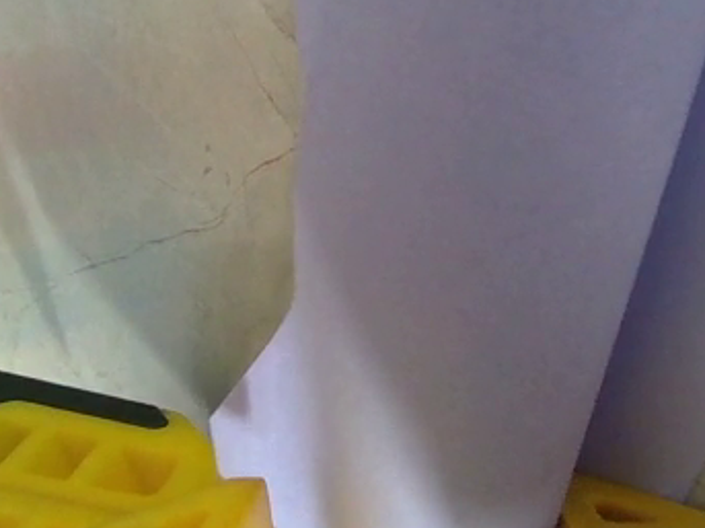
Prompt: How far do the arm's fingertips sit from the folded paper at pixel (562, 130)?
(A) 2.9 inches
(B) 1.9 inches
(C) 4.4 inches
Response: B

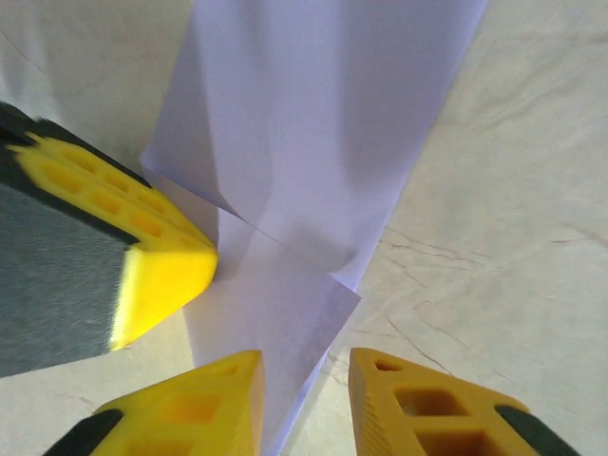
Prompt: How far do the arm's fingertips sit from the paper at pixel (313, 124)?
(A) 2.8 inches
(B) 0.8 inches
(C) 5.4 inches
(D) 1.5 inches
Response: A

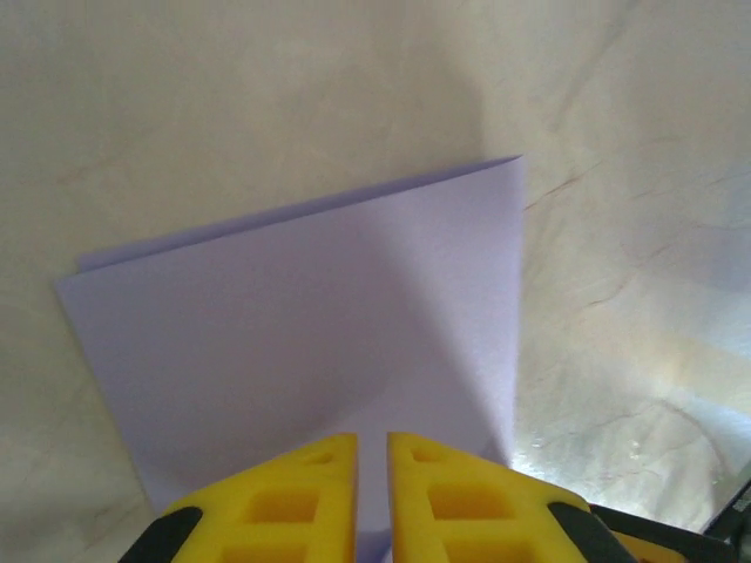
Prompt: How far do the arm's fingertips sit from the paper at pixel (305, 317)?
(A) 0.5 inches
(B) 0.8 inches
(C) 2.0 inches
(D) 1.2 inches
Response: D

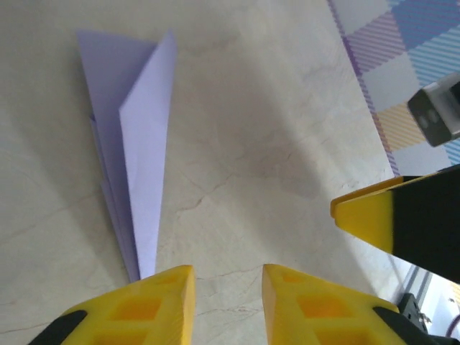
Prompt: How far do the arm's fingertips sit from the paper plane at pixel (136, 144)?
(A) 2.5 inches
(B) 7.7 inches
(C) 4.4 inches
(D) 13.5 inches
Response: C

